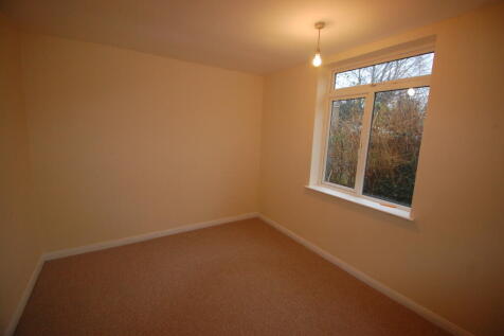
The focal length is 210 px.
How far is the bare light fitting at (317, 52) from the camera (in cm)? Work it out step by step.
Endpoints: (320, 20), (317, 67)
True size ≈ 39.5 cm
Size in the image = √((320 - 317)² + (67 - 20)²) = 47 px
Distance from the camera = focal length · true size / size in the image = 210 · 39.5 / 47 = 176.5 cm
